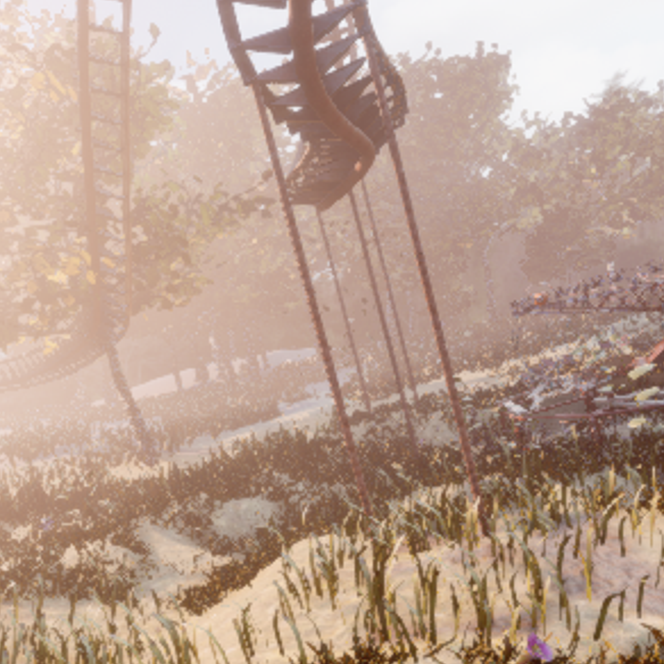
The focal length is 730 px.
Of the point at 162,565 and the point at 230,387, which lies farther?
the point at 230,387

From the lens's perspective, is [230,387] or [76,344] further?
[230,387]

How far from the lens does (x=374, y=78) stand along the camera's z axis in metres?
14.3

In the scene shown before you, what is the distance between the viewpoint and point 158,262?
34.9m

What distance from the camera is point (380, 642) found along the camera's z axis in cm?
931

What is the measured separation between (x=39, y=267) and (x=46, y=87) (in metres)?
7.65

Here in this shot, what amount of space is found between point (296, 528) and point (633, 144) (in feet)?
252

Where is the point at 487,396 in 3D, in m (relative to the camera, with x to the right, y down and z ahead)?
(5.85, 2.83, 29.78)

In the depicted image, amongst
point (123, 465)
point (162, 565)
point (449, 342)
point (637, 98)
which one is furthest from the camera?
point (637, 98)

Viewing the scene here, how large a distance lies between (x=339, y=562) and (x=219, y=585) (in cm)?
349

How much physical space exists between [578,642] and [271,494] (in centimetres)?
1420

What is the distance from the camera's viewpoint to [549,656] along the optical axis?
788 centimetres

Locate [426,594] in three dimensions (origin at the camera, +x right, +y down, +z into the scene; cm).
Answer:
(140, 400, 1077)

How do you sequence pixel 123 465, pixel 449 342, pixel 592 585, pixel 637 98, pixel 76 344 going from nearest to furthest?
1. pixel 592 585
2. pixel 123 465
3. pixel 76 344
4. pixel 449 342
5. pixel 637 98

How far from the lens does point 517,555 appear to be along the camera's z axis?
12453mm

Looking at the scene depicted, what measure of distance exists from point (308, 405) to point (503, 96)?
45.3 metres

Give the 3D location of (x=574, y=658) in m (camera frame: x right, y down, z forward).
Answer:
(2.81, 3.87, 8.49)

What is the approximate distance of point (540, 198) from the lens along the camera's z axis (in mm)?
76687

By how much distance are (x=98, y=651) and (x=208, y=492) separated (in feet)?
32.2

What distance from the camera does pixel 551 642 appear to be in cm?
920

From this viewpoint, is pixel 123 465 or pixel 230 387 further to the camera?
pixel 230 387

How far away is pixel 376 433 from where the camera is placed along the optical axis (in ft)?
98.7

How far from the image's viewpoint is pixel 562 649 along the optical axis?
8582 mm
